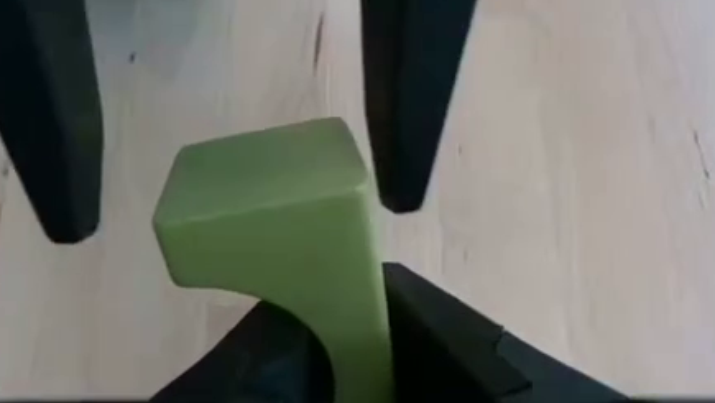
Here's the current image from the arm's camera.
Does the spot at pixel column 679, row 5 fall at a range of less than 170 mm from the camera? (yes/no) no
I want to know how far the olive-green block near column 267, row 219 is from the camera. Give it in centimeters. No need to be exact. 7 cm
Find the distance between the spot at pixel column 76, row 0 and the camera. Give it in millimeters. 68 mm
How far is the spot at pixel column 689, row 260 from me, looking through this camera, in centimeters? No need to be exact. 23 cm
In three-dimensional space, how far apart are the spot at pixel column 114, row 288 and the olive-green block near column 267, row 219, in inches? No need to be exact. 6 in
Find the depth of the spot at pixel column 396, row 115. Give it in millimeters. 71 mm
